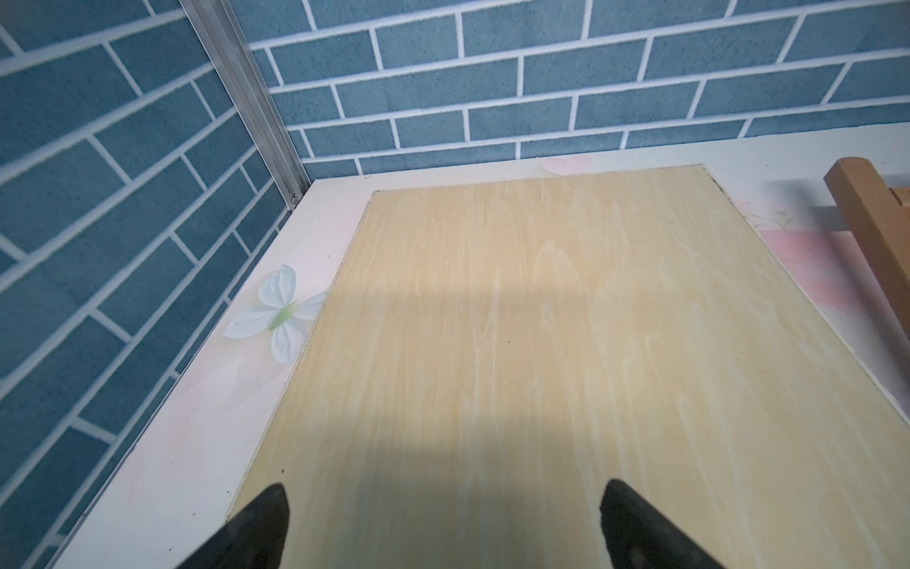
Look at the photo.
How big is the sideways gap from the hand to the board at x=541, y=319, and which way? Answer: From here, 6 cm right.
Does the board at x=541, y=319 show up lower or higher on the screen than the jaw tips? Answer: The board at x=541, y=319 is higher in the shot.
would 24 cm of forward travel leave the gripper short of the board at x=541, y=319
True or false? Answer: False.
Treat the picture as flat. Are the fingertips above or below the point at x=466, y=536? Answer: In the picture, the fingertips are above the point at x=466, y=536.
